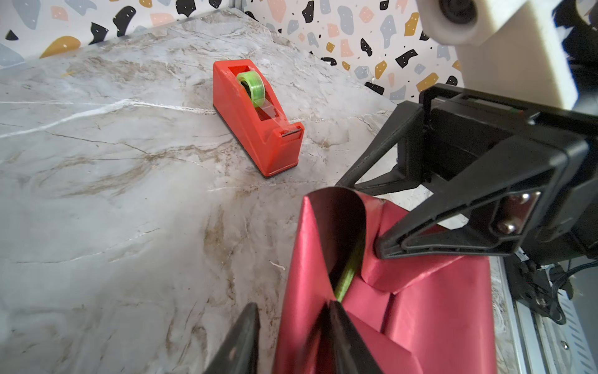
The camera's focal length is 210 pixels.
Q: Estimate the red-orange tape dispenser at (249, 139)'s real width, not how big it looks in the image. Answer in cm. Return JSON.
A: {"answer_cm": 7.6}
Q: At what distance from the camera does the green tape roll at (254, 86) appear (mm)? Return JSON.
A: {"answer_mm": 263}
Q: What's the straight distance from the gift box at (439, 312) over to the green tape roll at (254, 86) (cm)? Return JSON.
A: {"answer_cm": 27.8}
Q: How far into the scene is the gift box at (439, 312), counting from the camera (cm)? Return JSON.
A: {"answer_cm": 13.4}
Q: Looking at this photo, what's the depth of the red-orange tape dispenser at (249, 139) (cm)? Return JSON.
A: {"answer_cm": 27.7}
